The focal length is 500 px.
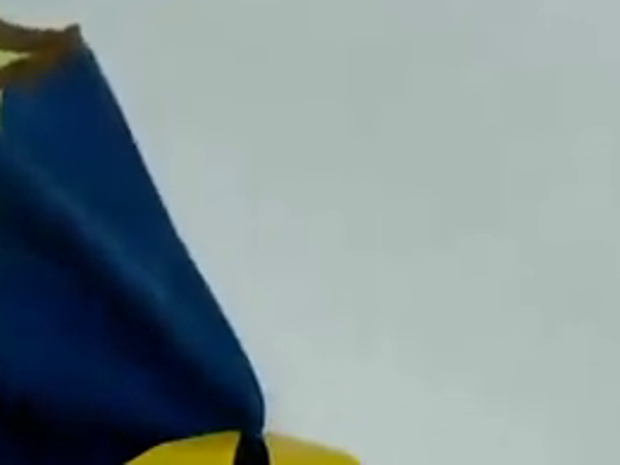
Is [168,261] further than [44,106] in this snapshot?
No

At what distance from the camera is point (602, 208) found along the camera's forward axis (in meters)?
0.19

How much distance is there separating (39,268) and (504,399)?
0.486ft

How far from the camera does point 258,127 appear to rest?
19.4cm

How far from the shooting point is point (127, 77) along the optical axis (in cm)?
20.3

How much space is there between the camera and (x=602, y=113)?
0.714 feet

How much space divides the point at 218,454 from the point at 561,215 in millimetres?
156

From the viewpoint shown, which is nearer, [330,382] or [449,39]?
[330,382]

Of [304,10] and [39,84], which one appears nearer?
[39,84]

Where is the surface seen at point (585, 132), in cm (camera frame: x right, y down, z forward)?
(13.1, -4.4, 20.9)

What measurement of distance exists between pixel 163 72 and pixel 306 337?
131 mm

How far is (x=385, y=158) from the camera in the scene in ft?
0.63

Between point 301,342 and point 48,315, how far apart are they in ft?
0.25

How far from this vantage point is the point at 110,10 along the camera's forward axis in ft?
0.75

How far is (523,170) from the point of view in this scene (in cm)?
19.4

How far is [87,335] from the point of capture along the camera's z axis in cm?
12.6

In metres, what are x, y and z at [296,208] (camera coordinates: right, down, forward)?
(-0.004, -0.008, 0.176)
